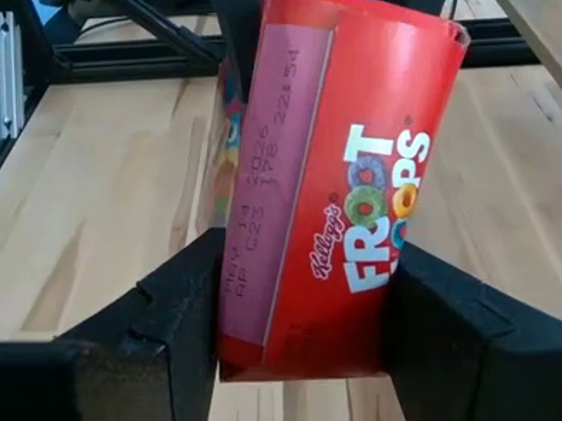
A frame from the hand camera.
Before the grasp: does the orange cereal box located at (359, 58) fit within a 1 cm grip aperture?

no

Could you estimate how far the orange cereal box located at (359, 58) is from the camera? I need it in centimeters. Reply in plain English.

The distance between the lens and the orange cereal box located at (359, 58) is 7.6 cm.

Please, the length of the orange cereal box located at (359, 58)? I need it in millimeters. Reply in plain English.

Measured end to end, the orange cereal box located at (359, 58) is approximately 69 mm.

